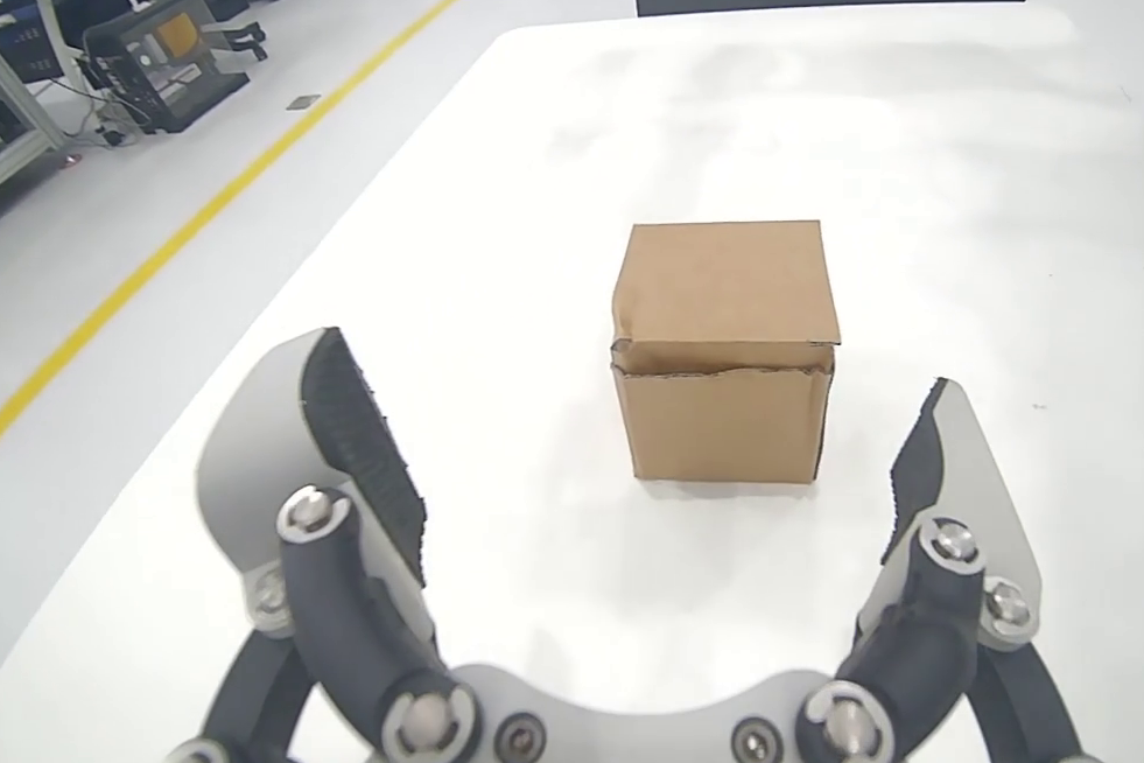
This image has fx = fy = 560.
the carton real width = 8 cm
viewer distance to the carton = 22 cm
approx. length of the carton = 11 cm
